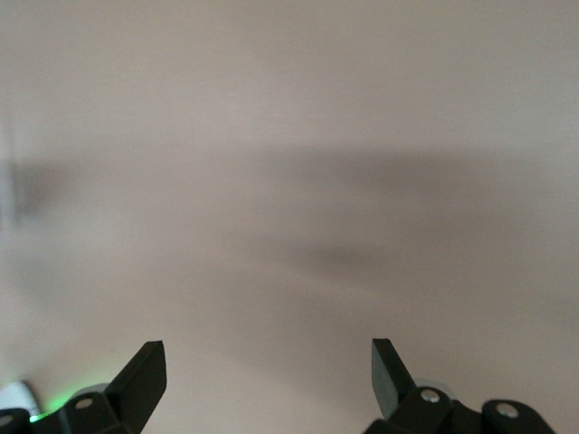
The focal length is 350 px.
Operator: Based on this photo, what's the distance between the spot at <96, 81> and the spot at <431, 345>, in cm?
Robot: Around 56.4 cm.
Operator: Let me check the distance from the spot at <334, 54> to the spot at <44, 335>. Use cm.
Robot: I get 80.4 cm.
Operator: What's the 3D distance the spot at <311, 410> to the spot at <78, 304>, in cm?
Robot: I get 48.3 cm.
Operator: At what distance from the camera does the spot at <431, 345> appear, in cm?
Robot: 31.4 cm, roughly.
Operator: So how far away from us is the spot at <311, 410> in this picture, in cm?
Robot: The spot at <311, 410> sits about 39.4 cm away.
